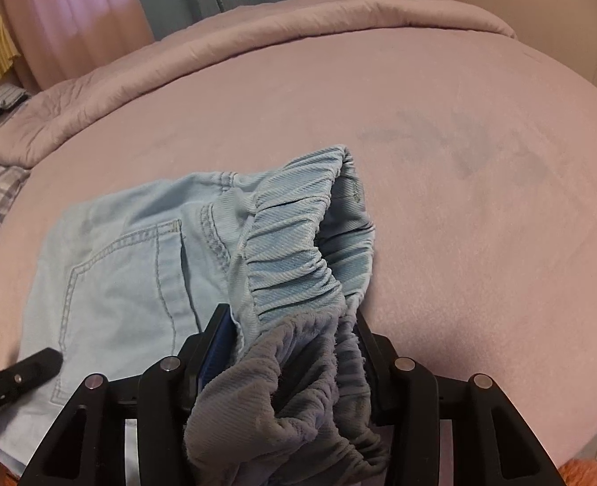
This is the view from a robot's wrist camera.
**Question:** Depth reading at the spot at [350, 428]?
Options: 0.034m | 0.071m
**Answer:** 0.071m

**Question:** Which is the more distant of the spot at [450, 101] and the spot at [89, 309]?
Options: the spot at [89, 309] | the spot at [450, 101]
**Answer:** the spot at [450, 101]

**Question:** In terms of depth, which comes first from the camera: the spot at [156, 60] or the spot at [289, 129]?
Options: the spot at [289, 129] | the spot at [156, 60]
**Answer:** the spot at [289, 129]

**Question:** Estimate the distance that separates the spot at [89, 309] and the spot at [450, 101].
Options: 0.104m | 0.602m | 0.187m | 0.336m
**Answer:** 0.336m

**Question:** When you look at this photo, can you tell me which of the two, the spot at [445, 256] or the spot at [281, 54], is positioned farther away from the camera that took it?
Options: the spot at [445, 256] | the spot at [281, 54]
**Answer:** the spot at [281, 54]

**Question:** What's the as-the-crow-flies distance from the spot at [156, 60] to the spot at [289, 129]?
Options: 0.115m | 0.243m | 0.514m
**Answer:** 0.514m

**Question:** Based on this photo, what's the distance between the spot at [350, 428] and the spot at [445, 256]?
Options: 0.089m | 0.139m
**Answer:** 0.089m

